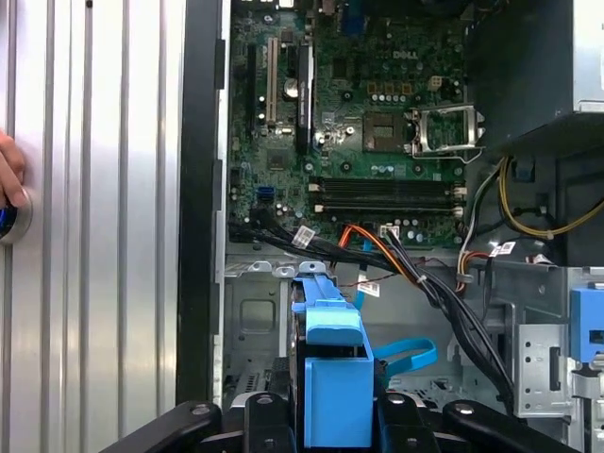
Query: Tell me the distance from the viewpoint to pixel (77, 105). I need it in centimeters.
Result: Estimated at 39.8 centimeters.
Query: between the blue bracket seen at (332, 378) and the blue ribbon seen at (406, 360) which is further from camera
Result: The blue ribbon lies farther out.
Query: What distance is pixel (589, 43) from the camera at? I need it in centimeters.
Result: Roughly 25.3 centimeters from the viewpoint.
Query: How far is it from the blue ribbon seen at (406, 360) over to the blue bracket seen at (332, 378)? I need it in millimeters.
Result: It's about 119 millimeters.
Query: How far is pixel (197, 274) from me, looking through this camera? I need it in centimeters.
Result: Maybe 22.4 centimeters.
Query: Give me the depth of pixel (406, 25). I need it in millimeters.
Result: 392 millimeters from the camera.
